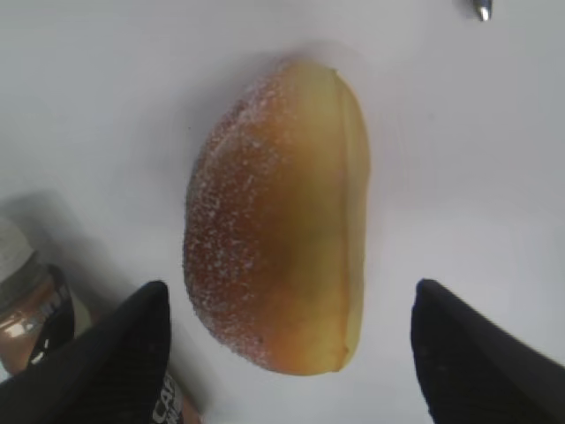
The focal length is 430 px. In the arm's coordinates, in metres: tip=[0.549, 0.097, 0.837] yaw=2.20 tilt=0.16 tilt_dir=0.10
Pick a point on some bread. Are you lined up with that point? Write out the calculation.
Bread: at (278, 216)
Going straight down, the gripper lands at: (293, 289)
Offset right in the picture ≈ -0.005 m
Offset up in the picture ≈ 0.022 m
Picture right, in the arm's axes = (cos(yaw), sin(yaw)) = (cos(2.20), sin(2.20)) = (-0.589, 0.808)
Picture up, in the arm's axes = (-sin(yaw), cos(yaw)) = (-0.808, -0.589)
Move = offset right × picture right + offset up × picture up = -0.005 × (-0.589, 0.808) + 0.022 × (-0.808, -0.589) = (-0.015, -0.017) m
Target = tip + move = (0.549, 0.097) + (-0.015, -0.017) = (0.534, 0.080) m
Distance to move = √((-0.015)² + (-0.017)²) = 0.023 m
Lined up (within 0.02 m)? 0.023 ≥ 0.02, so no
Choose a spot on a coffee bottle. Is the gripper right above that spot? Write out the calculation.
Coffee bottle: at (36, 327)
Going straight down, the gripper lands at: (293, 289)
Offset right in the picture ≈ -0.102 m
Offset up in the picture ≈ -0.042 m
Picture right, in the arm's axes = (cos(yaw), sin(yaw)) = (cos(2.20), sin(2.20)) = (-0.589, 0.808)
Picture up, in the arm's axes = (-sin(yaw), cos(yaw)) = (-0.808, -0.589)
Move = offset right × picture right + offset up × picture up = -0.102 × (-0.589, 0.808) + (-0.042) × (-0.808, -0.589) = (0.094, -0.058) m
Target = tip + move = (0.549, 0.097) + (0.094, -0.058) = (0.643, 0.039) m
Distance to move = √(0.094² + (-0.058)²) = 0.110 m
Lined up (within 0.02 m)? 0.110 ≥ 0.02, so no
